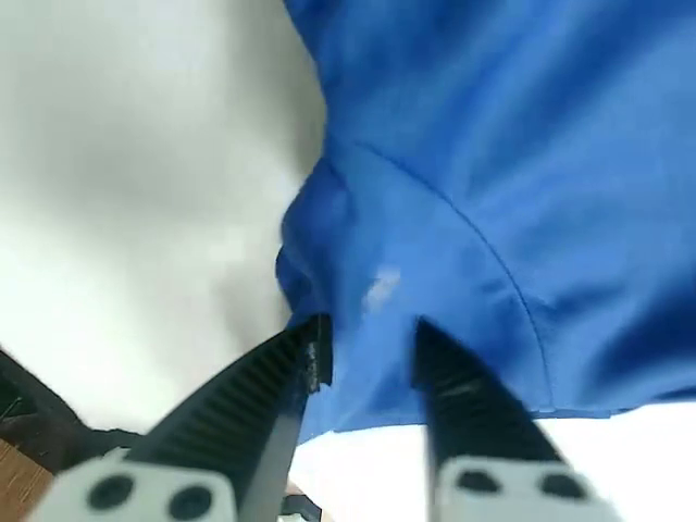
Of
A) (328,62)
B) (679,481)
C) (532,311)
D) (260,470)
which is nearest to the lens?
(260,470)

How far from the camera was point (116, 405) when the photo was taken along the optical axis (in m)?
0.201

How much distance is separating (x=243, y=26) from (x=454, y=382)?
0.103 m

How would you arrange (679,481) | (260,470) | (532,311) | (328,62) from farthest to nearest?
(679,481) > (532,311) > (328,62) > (260,470)

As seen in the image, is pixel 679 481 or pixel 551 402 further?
pixel 679 481

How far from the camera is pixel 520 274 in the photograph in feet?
0.482

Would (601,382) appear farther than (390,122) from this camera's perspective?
Yes

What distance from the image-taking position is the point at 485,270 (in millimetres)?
147

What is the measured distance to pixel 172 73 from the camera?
135 millimetres

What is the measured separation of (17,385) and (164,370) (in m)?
0.063

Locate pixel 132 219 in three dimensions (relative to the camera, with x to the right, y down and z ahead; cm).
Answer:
(-7.3, -1.4, 15.8)

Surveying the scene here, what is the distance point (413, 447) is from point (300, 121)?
13.8cm

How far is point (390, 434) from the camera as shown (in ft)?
0.653

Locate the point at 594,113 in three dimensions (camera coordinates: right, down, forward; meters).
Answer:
(0.059, -0.037, 0.124)

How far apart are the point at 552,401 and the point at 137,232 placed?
0.482ft

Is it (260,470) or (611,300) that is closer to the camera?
(260,470)

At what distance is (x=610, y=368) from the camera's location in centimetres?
15.7

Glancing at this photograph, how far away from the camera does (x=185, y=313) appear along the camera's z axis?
175mm

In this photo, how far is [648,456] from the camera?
7.73 inches

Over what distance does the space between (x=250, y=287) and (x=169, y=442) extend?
0.281 feet

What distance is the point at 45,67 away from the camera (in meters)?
0.137

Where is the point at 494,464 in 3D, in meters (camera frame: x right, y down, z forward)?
(0.022, 0.033, 0.079)

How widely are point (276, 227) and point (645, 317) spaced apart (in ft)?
0.385
